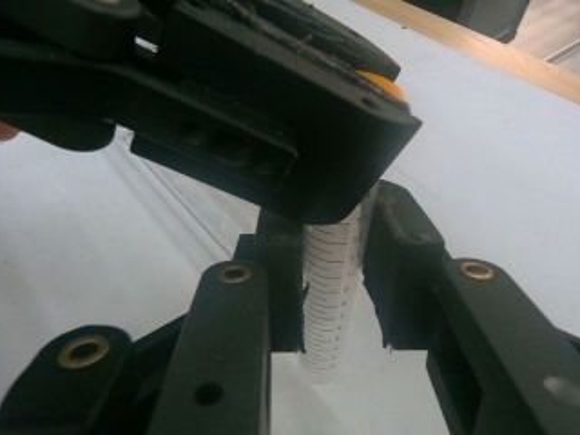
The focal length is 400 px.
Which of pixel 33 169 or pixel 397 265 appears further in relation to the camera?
pixel 33 169

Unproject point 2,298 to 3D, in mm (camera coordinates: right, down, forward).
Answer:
(-137, 38, 191)

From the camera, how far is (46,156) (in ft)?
0.844

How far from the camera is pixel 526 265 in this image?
0.209m

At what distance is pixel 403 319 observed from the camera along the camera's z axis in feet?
0.259

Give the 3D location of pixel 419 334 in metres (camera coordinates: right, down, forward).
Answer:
(0.027, 0.024, 0.080)

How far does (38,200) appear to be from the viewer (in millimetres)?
233

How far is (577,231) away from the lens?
225 millimetres

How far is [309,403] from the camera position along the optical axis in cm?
16.3

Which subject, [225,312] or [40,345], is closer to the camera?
[225,312]

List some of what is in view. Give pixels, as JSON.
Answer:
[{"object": "clear tube", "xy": [332, 290]}]

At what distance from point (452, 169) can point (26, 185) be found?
0.267 metres

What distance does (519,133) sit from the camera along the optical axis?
28.7 cm

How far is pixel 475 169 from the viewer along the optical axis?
0.259 metres

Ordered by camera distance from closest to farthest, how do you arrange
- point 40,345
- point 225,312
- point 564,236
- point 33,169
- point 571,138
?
point 225,312
point 40,345
point 564,236
point 33,169
point 571,138

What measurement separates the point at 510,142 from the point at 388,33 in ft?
0.588

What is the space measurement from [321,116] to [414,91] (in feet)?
0.960

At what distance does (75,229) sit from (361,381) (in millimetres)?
170
